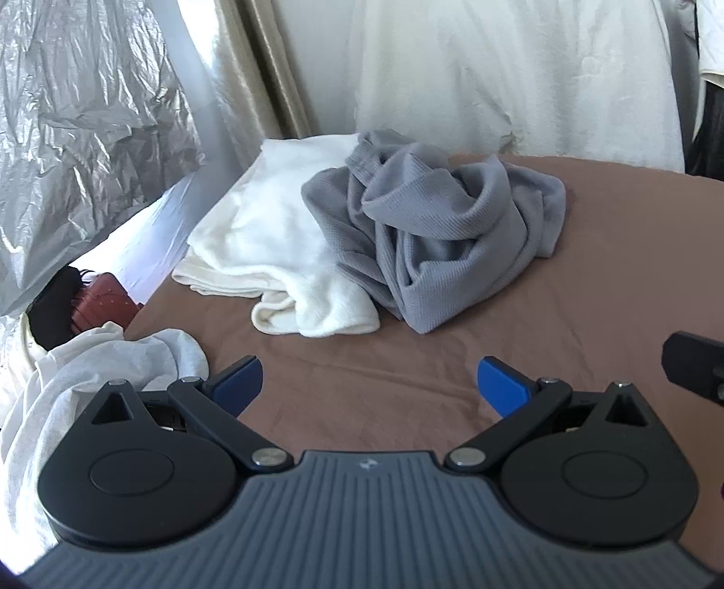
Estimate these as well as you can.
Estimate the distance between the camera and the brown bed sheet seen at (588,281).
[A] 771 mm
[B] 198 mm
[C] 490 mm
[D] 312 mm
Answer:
[D] 312 mm
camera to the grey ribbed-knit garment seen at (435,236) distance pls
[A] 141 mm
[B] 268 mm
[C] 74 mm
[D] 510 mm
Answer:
[B] 268 mm
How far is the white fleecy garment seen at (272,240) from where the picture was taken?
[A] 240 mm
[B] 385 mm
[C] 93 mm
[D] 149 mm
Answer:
[B] 385 mm
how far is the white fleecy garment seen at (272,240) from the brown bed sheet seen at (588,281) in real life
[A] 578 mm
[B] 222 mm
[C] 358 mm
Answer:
[C] 358 mm
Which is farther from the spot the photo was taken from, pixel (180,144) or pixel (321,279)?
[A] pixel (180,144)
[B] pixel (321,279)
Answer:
[A] pixel (180,144)
